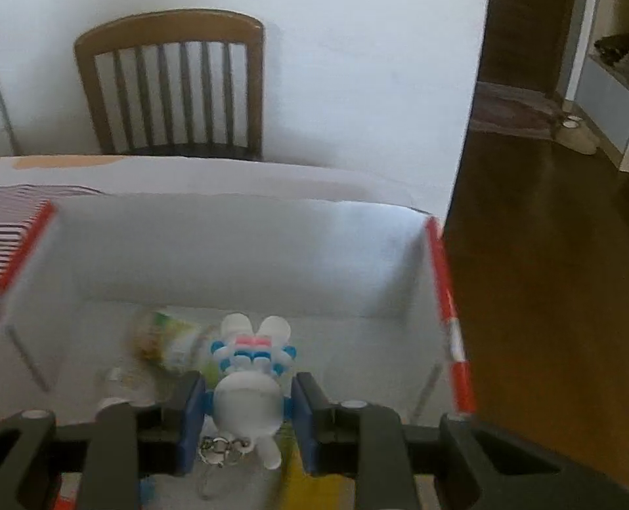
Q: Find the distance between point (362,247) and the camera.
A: roughly 13.8 inches
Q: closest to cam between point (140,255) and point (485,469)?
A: point (485,469)
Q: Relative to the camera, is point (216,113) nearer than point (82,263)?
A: no
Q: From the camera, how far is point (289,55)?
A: roughly 44.0 inches
